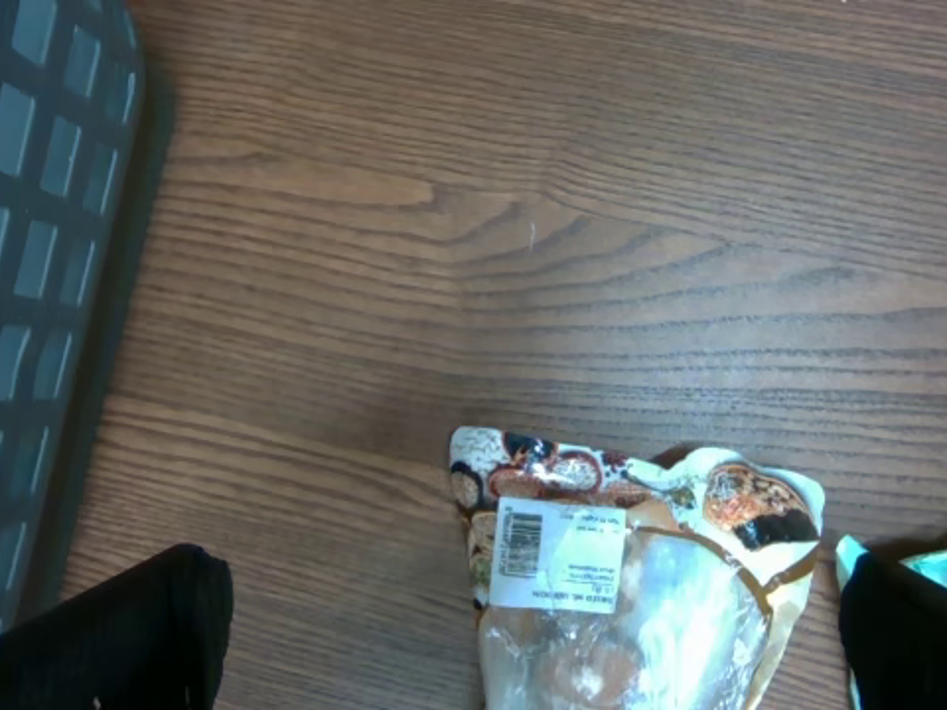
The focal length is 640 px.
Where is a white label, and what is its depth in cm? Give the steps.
Pixel: (557, 541)
Opposite edges: (494, 550), (619, 563)
Span in the image = sqrt((619 - 494)^2 + (563 - 550)^2) = 126 px
True span ≈ 4.7 cm
Depth = focal length * true span / span in the image = 640 * 4.7 / 126 = 23.9 cm
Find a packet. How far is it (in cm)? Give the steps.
Pixel: (640, 561)
Opposite edges: (470, 568), (811, 568)
Span in the image = 811 - 470 = 341 px
True span ≈ 13.6 cm
Depth = focal length * true span / span in the image = 640 * 13.6 / 341 = 25.5 cm
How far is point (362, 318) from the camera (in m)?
0.282
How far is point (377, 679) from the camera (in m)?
0.272
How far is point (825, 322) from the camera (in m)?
0.272
